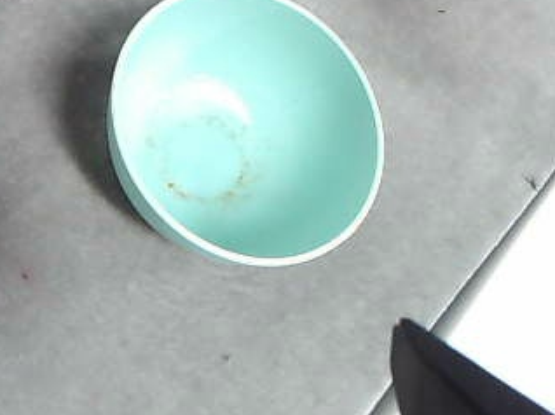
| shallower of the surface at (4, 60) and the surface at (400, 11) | The surface at (4, 60). |
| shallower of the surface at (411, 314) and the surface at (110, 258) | The surface at (110, 258). |
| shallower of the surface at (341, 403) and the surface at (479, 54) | The surface at (341, 403). |
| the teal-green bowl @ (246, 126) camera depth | 37.8 centimetres. |
